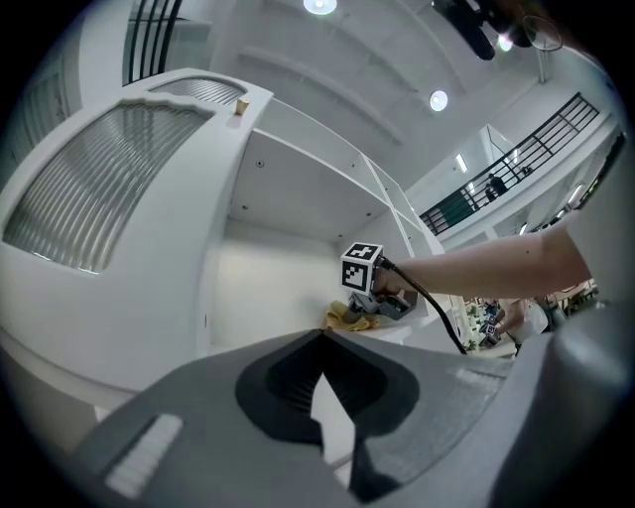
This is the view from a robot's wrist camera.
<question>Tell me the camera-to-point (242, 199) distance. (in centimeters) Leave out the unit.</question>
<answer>31.3</answer>
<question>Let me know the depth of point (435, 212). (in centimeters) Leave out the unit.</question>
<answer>346.5</answer>
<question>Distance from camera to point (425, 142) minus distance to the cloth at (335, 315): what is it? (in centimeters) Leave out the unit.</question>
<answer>216.0</answer>
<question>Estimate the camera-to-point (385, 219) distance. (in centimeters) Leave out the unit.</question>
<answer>40.8</answer>
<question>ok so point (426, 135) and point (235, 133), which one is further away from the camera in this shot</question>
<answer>point (426, 135)</answer>
